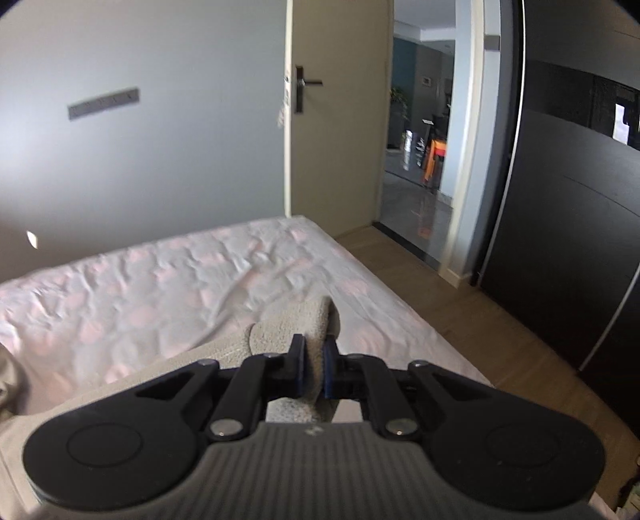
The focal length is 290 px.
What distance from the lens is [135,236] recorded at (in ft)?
5.040

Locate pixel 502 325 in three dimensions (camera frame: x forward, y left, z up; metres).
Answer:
(1.309, -0.968, -0.298)

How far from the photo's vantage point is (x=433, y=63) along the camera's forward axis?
366.9 centimetres

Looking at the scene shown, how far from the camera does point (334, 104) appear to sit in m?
1.512

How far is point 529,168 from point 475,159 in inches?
11.40

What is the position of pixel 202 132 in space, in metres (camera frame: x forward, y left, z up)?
(1.430, 0.616, 0.736)

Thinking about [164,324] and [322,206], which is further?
[322,206]

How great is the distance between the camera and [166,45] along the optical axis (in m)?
1.105

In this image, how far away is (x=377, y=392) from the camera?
0.071 m

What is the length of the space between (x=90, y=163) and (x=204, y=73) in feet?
2.605

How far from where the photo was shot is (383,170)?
80.37 inches

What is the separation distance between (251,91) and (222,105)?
17.6cm

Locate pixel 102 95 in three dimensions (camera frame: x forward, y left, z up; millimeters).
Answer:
(1085, 1132, 919)

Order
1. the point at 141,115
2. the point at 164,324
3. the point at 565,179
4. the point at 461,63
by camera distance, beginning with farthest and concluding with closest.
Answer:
the point at 461,63
the point at 141,115
the point at 565,179
the point at 164,324

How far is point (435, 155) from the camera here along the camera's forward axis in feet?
9.560

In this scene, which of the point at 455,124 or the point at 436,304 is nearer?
the point at 436,304

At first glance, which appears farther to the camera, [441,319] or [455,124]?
[455,124]

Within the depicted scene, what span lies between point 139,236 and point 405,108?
405.8 cm

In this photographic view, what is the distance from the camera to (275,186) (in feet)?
5.645

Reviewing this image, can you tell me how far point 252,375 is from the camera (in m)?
0.080

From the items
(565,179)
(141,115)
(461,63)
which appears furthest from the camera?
(461,63)

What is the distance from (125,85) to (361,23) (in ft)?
4.574

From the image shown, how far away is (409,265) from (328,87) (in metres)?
1.141
